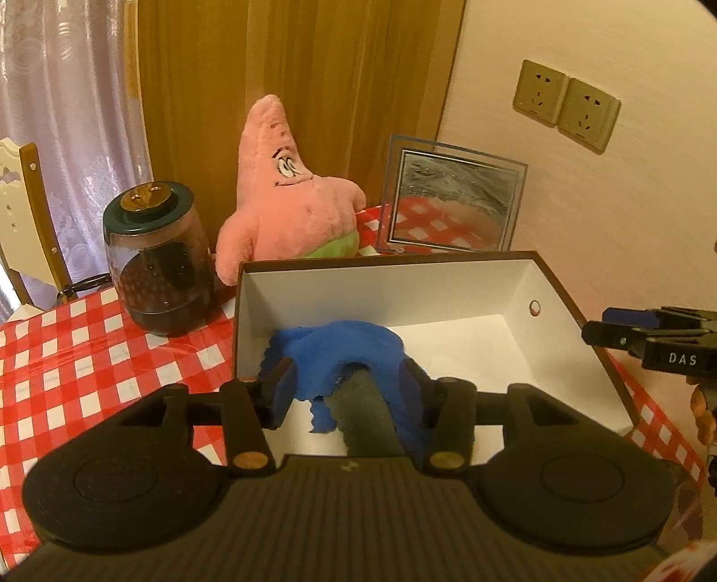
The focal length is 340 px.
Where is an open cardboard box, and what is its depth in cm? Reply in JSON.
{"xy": [386, 264], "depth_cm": 33.7}
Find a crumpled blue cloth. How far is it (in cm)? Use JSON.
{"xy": [340, 349], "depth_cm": 30.6}
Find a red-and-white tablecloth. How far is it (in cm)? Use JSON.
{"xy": [90, 349], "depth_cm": 32.8}
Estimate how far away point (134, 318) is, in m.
0.334
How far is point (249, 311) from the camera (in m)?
0.325
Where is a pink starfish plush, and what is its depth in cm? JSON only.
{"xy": [286, 202], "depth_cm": 36.0}
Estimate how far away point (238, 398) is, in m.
0.088
